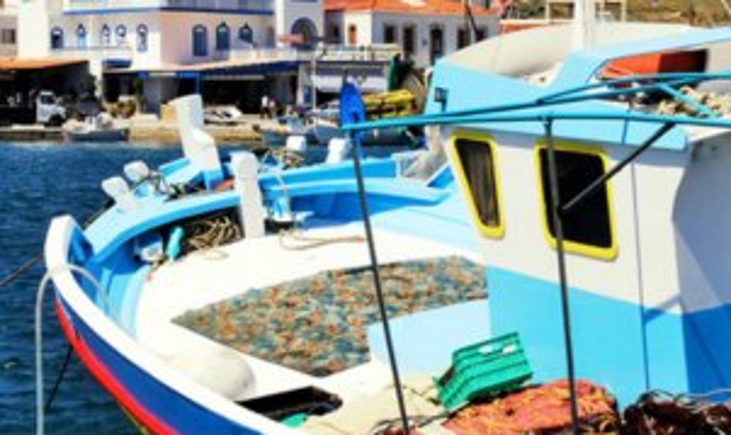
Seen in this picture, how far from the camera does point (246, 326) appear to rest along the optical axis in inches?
634

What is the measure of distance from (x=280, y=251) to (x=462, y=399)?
6.94 meters

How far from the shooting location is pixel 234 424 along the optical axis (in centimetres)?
1242

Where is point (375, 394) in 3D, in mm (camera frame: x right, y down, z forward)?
(71, 1309, 13291)

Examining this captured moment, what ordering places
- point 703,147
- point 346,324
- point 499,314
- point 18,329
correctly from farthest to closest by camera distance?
point 18,329
point 346,324
point 499,314
point 703,147

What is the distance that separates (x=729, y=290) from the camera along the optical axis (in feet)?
35.5

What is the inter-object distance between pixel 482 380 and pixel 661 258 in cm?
182

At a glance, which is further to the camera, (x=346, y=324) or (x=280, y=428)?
(x=346, y=324)

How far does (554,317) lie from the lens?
11.9 meters

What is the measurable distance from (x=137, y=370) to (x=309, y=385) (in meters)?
1.36

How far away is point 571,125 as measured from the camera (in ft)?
36.6

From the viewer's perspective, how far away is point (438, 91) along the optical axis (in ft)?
42.7

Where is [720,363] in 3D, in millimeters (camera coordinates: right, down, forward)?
(2160, 887, 10872)

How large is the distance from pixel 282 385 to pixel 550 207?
3.61 m

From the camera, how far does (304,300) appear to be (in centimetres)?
1656

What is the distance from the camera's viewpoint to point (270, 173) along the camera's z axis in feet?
68.3

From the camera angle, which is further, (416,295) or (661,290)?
(416,295)

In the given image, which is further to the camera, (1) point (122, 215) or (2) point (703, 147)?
(1) point (122, 215)

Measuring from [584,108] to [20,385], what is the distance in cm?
1187

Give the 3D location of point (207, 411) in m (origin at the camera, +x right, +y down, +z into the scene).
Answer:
(-1.12, 1.38, 12.81)

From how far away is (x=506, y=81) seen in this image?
473 inches

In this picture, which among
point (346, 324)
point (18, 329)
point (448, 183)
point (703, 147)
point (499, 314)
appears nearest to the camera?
point (703, 147)

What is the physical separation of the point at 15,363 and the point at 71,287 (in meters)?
5.98
